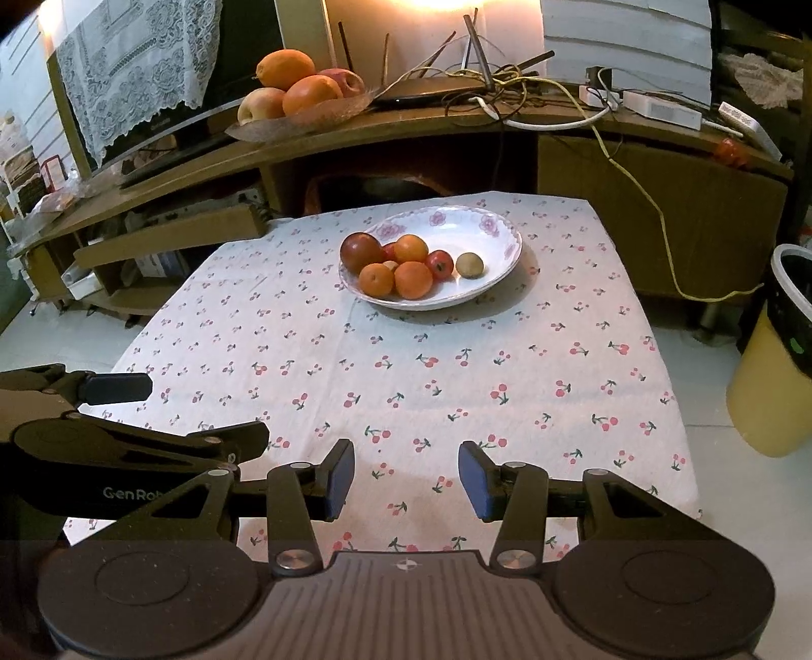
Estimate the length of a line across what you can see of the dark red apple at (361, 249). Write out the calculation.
Real size ≈ 4.1 cm
Edges: (342, 261), (378, 241)
Apparent size = √((378 − 342)² + (261 − 241)²) = 41 px
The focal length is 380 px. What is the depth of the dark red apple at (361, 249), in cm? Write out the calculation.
Depth = focal length × real size / apparent size = 380 × 4.1 / 41 = 38.0 cm
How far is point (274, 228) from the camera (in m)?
0.555
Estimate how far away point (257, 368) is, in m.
0.338
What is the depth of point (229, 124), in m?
0.751
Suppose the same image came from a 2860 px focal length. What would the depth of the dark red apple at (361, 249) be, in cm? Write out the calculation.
Depth = focal length × real size / apparent size = 2860 × 4.1 / 41 = 286.0 cm
